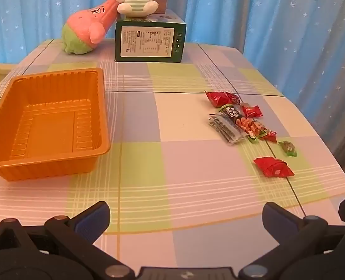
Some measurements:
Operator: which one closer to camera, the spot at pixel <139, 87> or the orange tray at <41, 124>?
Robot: the orange tray at <41, 124>
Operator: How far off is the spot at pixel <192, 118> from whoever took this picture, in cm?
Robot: 49.5 centimetres
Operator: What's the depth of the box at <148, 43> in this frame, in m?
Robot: 0.649 metres
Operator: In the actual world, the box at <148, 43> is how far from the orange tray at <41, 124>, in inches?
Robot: 15.2 inches
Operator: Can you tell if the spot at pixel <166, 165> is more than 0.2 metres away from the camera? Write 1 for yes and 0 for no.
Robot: 1
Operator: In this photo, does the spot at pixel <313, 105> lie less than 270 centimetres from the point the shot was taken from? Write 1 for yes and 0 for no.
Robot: 1
